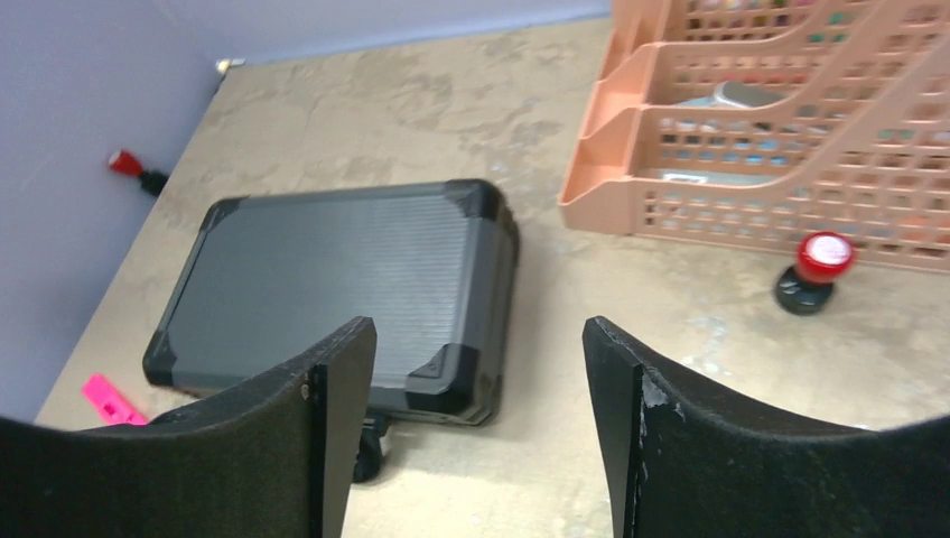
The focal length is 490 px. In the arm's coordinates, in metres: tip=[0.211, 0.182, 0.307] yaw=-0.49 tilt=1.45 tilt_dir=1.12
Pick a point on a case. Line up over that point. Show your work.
Case: at (397, 254)
Going straight down, the gripper lands at: (592, 477)
Gap right in the picture ≈ -0.133 m
Gap up in the picture ≈ 0.171 m
Picture right, in the arm's axes = (cos(yaw), sin(yaw)) = (cos(-0.49), sin(-0.49)) = (0.882, -0.471)
Picture up, in the arm's axes = (-sin(yaw), cos(yaw)) = (0.471, 0.882)
Move = gap right × picture right + gap up × picture up = -0.133 × (0.882, -0.471) + 0.171 × (0.471, 0.882) = (-0.037, 0.213) m
Goal = tip + move = (0.211, 0.182) + (-0.037, 0.213) = (0.174, 0.395) m
Distance to move = √((-0.037)² + 0.213²) = 0.216 m
Already lined up (within 0.02 m)? 0.216 ≥ 0.02, so no
